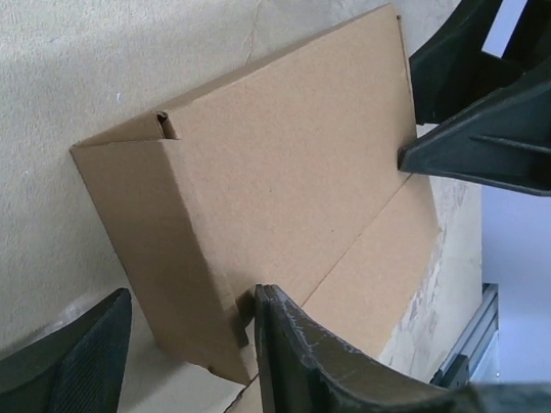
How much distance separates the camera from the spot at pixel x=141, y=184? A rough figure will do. It's 5 inches away.
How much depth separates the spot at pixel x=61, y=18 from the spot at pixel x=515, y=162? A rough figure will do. The spot at pixel x=515, y=162 sits 4 inches further back.
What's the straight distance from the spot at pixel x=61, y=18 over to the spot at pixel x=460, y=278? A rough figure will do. My estimate is 21 inches.
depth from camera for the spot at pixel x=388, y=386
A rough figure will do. Around 3 inches.
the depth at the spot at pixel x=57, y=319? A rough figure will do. About 6 inches from the camera.
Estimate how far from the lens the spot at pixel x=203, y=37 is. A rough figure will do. Close to 8 inches.
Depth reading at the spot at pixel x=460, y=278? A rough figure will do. Close to 22 inches.
